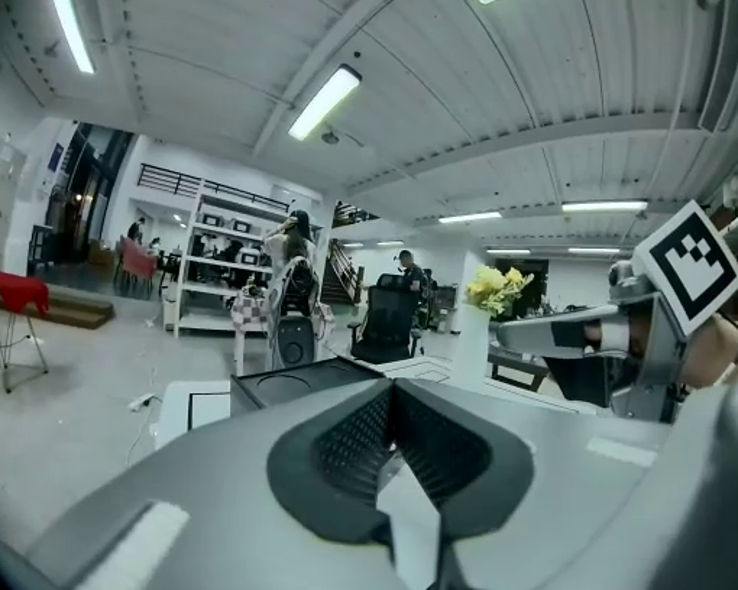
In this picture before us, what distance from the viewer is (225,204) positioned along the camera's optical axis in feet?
8.72

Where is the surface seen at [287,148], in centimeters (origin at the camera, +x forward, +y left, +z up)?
(287.4, 132.4, 223.6)

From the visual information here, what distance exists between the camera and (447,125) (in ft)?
6.21

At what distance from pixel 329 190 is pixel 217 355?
3.31m

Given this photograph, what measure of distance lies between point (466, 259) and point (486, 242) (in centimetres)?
75.0

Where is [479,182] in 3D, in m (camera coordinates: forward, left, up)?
(2.933, -1.757, 1.798)

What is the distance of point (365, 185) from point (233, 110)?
2428 millimetres

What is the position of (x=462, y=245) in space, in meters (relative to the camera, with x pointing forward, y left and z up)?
(4.643, -2.153, 1.147)

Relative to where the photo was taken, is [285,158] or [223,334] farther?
[285,158]

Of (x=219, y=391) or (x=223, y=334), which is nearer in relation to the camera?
(x=219, y=391)

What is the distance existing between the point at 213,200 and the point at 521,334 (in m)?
3.49

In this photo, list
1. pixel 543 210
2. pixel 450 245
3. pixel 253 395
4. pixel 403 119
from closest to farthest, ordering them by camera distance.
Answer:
pixel 253 395 → pixel 403 119 → pixel 543 210 → pixel 450 245

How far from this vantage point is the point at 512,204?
10.958 feet

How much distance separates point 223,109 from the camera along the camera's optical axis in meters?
1.92

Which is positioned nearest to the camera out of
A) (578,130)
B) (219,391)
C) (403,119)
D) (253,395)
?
(253,395)

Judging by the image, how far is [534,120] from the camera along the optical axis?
4.589ft

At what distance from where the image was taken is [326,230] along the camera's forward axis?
12.780 ft

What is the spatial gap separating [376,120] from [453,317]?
4.31 meters

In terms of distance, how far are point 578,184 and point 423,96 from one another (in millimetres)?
2648

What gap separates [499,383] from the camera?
0.59m

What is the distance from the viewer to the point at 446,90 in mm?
1429

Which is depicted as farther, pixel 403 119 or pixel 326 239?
pixel 326 239

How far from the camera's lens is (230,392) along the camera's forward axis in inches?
12.19
